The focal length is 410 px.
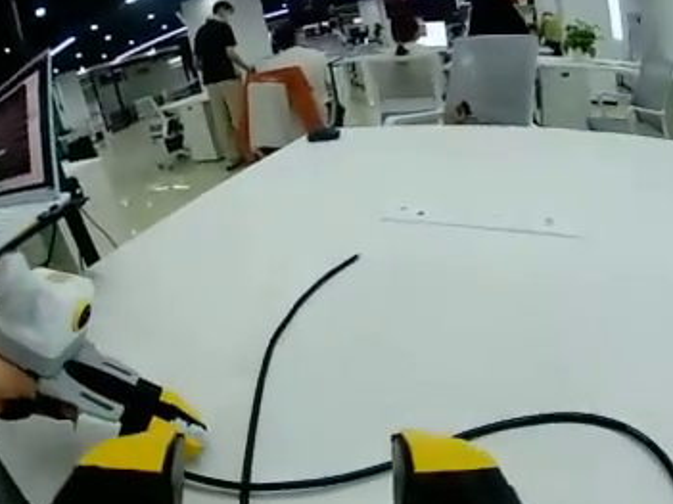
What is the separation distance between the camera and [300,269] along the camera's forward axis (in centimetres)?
51.5

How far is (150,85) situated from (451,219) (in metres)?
5.354

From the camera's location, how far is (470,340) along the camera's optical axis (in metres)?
0.357

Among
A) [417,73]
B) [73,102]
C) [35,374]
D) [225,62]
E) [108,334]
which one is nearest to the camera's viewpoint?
[35,374]

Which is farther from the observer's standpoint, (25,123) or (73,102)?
(73,102)

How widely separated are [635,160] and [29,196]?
1185 mm

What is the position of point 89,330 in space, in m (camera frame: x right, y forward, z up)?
(-0.325, 0.457, -0.105)

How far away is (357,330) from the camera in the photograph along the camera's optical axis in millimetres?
396

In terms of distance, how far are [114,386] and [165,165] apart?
4.355 metres

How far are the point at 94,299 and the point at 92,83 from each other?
5151mm

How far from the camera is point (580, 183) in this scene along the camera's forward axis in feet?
2.047

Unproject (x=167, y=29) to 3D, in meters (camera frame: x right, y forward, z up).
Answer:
(-2.269, 4.669, 3.132)

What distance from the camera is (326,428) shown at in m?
0.296

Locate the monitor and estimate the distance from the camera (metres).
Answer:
[20, 131], 0.516 metres

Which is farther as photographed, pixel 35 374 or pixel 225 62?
pixel 225 62

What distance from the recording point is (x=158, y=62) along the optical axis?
4659mm

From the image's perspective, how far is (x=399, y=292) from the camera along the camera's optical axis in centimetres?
44.3

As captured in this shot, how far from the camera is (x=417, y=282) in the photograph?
0.451m
